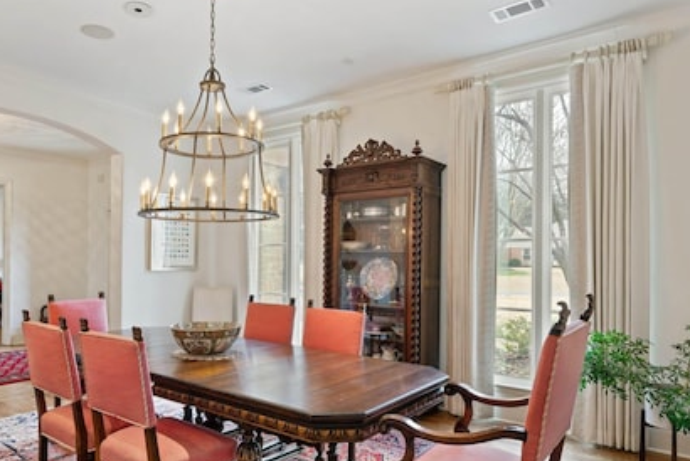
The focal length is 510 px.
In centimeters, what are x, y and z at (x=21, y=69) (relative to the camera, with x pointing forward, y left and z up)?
(402, 271, 134)

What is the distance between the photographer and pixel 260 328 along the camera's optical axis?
11.1ft

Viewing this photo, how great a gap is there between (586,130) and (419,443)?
2411 mm

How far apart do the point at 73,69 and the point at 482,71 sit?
3.32 metres

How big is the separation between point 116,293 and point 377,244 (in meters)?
2.76

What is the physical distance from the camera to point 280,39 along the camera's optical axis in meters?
3.67

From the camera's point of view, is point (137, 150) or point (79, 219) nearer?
point (137, 150)

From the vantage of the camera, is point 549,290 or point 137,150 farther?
point 137,150

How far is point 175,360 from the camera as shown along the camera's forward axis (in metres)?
2.45

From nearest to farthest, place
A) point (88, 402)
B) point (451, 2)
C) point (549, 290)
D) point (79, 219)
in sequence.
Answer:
1. point (88, 402)
2. point (451, 2)
3. point (549, 290)
4. point (79, 219)

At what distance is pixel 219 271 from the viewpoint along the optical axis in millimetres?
5788

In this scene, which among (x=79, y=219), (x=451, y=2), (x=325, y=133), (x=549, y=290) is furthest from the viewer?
(x=79, y=219)

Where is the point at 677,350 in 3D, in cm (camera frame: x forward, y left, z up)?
(345, -209, -78)

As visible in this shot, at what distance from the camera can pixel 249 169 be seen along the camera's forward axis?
18.0 feet

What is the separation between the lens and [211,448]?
2056mm

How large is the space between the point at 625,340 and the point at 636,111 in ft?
4.83

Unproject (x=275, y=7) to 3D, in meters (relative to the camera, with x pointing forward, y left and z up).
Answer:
(3.20, 0.45, 1.37)

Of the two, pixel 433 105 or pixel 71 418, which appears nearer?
pixel 71 418

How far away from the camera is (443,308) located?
168 inches

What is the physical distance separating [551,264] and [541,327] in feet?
1.55

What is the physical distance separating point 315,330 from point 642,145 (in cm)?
242

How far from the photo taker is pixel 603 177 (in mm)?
3625

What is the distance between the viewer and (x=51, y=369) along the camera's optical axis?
2219mm
